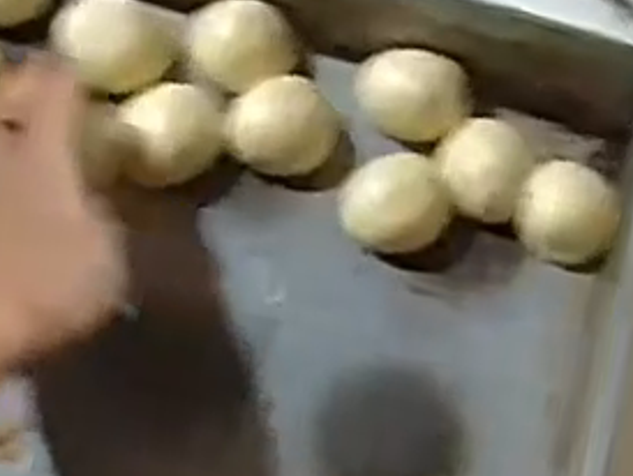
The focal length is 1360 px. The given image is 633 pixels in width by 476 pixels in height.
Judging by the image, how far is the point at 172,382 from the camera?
607mm

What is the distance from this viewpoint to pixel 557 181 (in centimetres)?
69.0

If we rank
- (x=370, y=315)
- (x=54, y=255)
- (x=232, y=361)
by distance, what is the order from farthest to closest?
(x=370, y=315), (x=232, y=361), (x=54, y=255)

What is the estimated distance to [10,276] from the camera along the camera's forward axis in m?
0.531

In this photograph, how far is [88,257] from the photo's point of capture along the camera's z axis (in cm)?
57.5

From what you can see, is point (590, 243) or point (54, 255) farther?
point (590, 243)

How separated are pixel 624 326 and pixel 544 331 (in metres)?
0.045

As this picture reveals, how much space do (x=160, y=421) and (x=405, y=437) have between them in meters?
0.120

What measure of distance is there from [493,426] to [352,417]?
0.067m

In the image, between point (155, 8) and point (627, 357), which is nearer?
point (627, 357)

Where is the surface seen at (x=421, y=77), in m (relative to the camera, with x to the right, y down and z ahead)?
(0.055, -0.083, 0.706)

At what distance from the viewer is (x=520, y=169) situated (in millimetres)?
694

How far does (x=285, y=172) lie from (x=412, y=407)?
0.141 m

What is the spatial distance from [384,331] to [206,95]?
15.7 cm

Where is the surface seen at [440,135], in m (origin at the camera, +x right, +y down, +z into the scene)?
(0.064, -0.053, 0.705)

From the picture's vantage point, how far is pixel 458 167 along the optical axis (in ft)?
2.273

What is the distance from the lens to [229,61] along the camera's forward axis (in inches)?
28.59

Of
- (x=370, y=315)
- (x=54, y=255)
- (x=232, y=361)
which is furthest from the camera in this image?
(x=370, y=315)

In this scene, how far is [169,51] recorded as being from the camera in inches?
28.45

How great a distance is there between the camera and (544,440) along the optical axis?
639 mm

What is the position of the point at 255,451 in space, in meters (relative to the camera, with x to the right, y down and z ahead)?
(-0.028, 0.097, 0.618)

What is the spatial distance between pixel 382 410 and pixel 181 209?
0.472 feet
